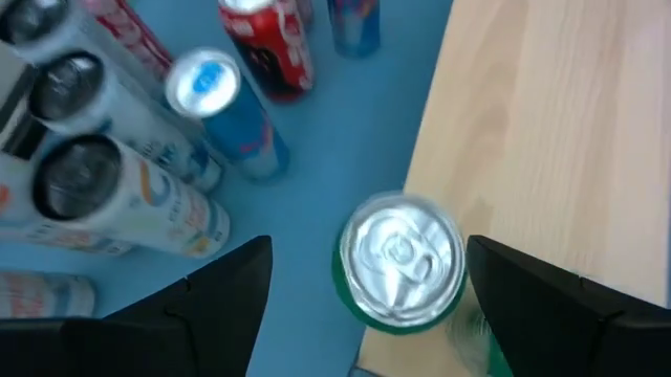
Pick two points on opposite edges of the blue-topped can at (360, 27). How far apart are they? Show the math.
Physical size: about 4.8 cm
Edges: (332, 29), (378, 27)
Size in the image = sqrt((378 - 332)^2 + (29 - 27)^2) = 46 px
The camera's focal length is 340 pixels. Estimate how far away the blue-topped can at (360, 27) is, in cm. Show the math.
Depth = focal length * physical size / size in the image = 340 * 4.8 / 46 = 35.5 cm
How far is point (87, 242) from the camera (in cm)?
28.2
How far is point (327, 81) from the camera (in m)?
0.37
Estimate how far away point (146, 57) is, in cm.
36.0
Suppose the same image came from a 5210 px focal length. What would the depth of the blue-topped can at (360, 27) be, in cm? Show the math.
Depth = focal length * physical size / size in the image = 5210 * 4.8 / 46 = 543.7 cm
